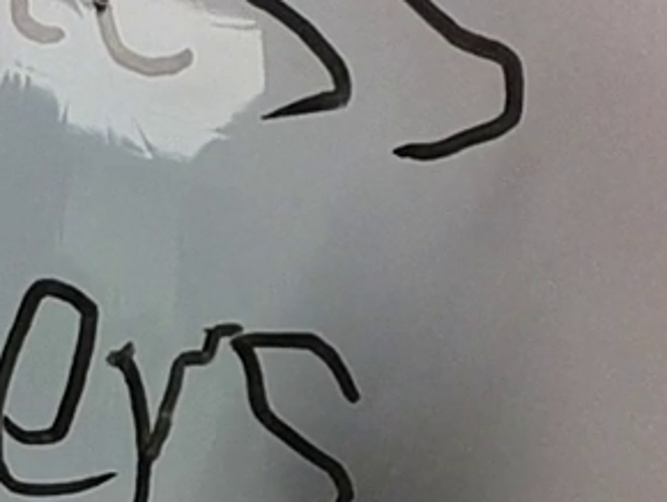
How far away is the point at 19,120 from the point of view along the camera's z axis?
12.9cm

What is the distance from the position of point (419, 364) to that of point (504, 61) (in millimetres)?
54

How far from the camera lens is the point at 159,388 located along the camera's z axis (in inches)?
5.58

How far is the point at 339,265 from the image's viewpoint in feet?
0.446

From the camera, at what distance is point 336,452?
0.145 meters

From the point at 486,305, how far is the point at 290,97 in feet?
0.160

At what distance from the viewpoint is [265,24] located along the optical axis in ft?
0.414

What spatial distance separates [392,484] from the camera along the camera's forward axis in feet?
0.482

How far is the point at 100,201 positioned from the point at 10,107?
0.023 meters

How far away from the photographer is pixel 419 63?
5.02 inches

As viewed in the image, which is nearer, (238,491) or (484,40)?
(484,40)

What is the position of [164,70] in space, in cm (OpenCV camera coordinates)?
(-2.7, -3.0, 12.8)

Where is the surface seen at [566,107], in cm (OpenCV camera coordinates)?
(4.0, -2.4, 12.9)

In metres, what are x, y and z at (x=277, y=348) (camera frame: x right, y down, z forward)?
(-0.010, 0.017, 0.140)

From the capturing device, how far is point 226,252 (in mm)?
135

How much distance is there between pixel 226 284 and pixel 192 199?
16 millimetres

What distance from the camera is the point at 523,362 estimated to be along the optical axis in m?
0.141

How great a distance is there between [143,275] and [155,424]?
2.9 cm

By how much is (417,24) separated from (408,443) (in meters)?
0.074
